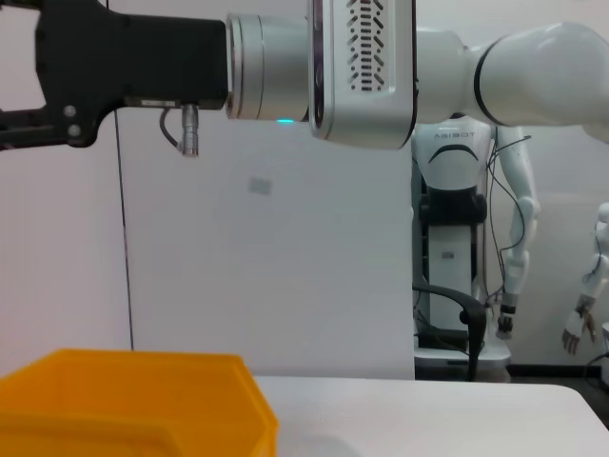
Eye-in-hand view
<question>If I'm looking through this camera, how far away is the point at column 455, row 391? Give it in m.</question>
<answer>about 0.721 meters</answer>
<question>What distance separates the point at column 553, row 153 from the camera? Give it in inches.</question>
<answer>about 97.9 inches</answer>
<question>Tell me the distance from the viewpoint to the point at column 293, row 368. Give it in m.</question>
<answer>about 0.809 meters</answer>
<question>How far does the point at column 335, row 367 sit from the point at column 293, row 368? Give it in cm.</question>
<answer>about 5.8 centimeters</answer>
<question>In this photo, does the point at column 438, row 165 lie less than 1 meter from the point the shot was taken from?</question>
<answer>no</answer>
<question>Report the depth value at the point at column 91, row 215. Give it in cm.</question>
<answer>about 73.3 centimeters</answer>
